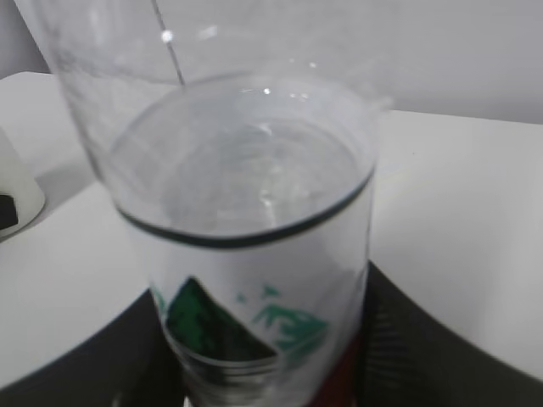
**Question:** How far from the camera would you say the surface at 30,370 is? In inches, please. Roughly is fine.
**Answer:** 8 inches

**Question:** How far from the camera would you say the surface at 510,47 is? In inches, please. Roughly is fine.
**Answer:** 11 inches

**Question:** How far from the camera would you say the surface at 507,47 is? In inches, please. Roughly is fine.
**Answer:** 11 inches

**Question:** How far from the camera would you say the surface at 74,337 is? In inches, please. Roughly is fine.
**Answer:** 9 inches

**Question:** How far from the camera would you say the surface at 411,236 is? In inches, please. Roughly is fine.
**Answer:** 9 inches

